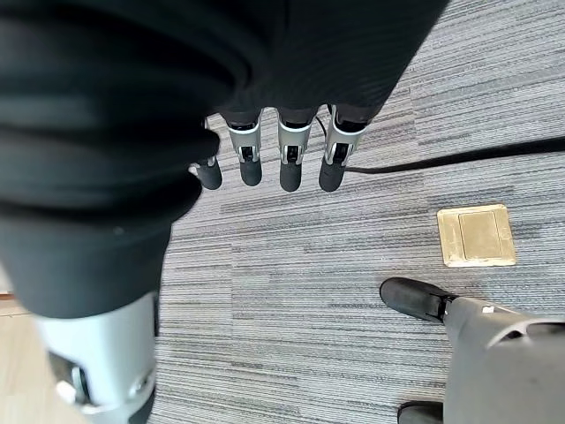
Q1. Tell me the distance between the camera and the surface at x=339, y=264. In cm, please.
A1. 57.8 cm

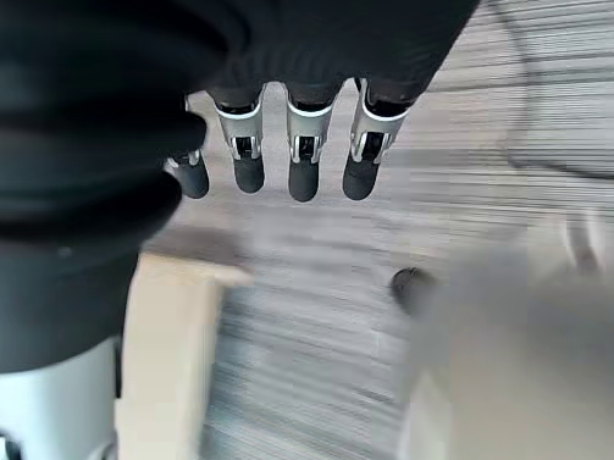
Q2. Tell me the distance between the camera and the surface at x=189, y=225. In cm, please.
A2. 68.3 cm

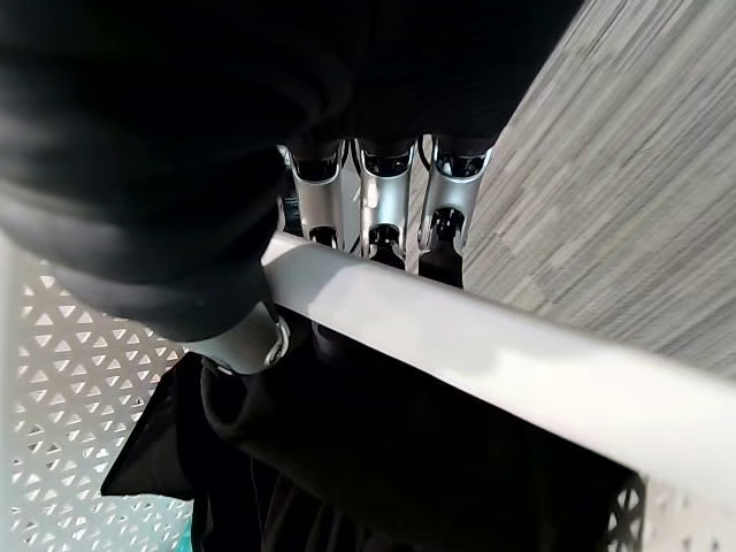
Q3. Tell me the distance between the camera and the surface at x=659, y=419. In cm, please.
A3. 6.9 cm

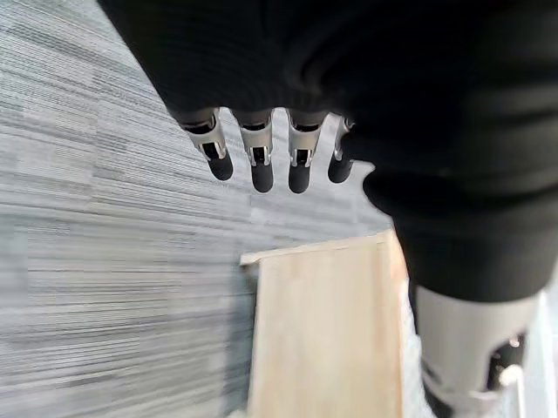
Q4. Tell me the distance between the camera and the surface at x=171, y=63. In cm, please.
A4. 6.7 cm

